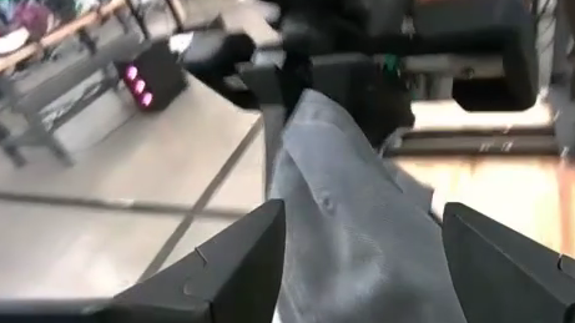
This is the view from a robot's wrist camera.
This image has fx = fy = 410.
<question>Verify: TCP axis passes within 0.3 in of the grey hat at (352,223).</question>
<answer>Nope.</answer>
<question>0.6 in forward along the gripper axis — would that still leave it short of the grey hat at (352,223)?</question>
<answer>Yep.</answer>
